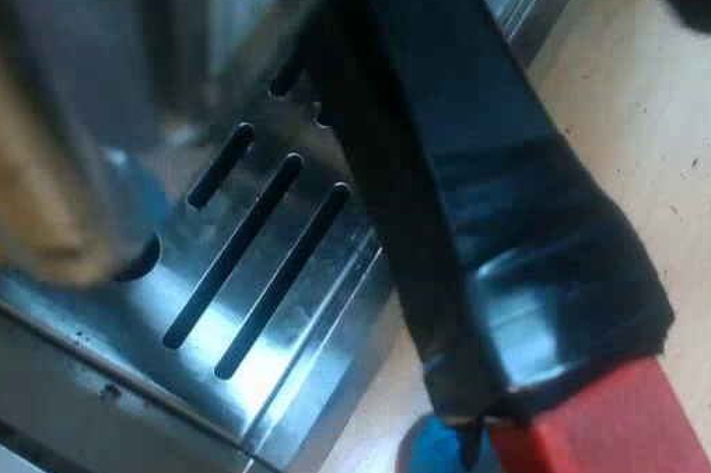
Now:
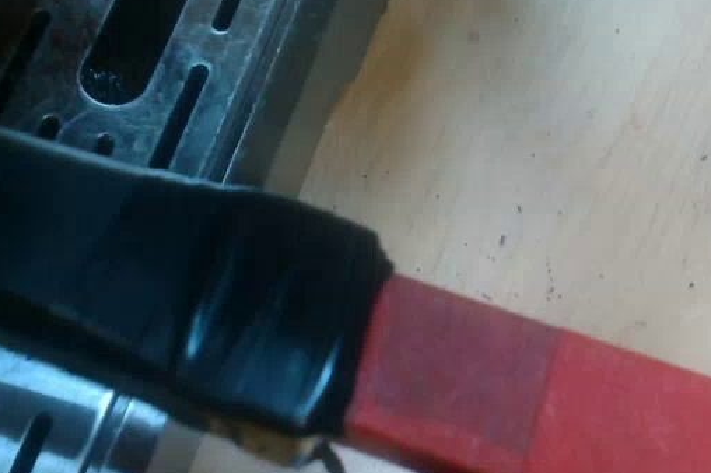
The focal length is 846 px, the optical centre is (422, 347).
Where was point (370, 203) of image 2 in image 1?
[591, 93]
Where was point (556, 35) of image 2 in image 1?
out of view
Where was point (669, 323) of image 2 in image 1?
out of view
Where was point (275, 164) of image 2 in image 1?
[554, 22]
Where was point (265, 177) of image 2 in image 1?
[547, 29]
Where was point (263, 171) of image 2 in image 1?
[547, 24]
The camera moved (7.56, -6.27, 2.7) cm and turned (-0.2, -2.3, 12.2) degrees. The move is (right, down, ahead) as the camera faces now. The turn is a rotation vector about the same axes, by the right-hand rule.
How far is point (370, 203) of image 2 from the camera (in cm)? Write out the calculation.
In image 1: (591, 93)
Lens distortion: small
Without the rotation = (591, 93) rotated by (0.2, 2.3, -12.2) degrees = (568, 54)
Disparity in x = 568 − 370 = 198 px
Pixels from centre = 568 − 422 = 146 px
Depth = (focal length × move right − pixels from centre × move ahead) / disparity = (846 × 7.56 − 146 × 2.7) / 198 = (6395.76 − 394.2) / 198 = 6001.56 / 198 = 30.3 cm
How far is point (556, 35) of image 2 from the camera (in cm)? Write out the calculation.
In image 1: out of view, so can't triangulate
Estimated depth ≈ 33.3 cm
